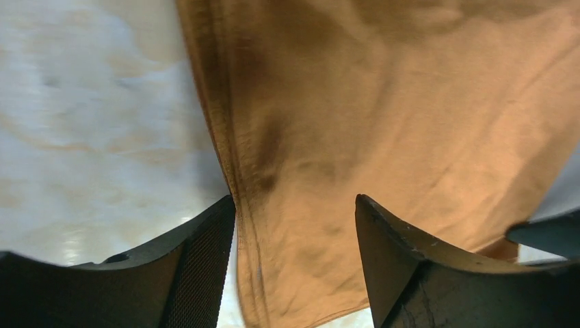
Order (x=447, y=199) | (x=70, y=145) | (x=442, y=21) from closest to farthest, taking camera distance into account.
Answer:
(x=70, y=145) < (x=442, y=21) < (x=447, y=199)

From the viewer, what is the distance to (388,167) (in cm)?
17.6

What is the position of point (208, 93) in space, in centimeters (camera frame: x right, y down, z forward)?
(-3.5, -2.9, 12.2)

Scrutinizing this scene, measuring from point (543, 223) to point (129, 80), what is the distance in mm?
311

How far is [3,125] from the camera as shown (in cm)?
10.5

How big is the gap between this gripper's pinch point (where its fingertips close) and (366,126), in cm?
5.5

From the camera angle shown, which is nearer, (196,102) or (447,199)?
(196,102)

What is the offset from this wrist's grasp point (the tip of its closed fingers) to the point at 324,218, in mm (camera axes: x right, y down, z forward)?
(18, 14, 32)

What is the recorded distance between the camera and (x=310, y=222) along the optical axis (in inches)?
7.04

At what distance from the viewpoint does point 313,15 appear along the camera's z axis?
0.118 m

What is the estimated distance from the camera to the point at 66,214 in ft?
0.422

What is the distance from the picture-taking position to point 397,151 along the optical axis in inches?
6.74

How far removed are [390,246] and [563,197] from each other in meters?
0.267

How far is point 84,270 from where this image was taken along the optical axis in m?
0.043

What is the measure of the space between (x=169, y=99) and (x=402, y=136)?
122 millimetres

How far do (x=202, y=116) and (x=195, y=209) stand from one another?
0.163 ft

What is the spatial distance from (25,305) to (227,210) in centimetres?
9.4

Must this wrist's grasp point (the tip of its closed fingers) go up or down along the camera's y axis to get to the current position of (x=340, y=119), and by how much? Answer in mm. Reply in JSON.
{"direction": "up", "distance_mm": 42}

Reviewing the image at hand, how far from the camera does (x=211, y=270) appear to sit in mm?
108

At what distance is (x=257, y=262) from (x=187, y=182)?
0.236 feet

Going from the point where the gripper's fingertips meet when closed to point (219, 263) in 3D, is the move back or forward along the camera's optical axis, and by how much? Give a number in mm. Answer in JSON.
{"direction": "back", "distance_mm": 30}

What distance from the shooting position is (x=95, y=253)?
0.144m

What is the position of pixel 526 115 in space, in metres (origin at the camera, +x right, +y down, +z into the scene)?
(0.151, -0.032, 0.190)

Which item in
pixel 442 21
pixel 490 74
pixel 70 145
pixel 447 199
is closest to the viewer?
pixel 70 145

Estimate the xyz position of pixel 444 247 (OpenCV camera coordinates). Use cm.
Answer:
(4.2, 2.4, 8.3)

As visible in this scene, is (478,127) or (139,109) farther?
(478,127)

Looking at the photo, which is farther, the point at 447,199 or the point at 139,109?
the point at 447,199
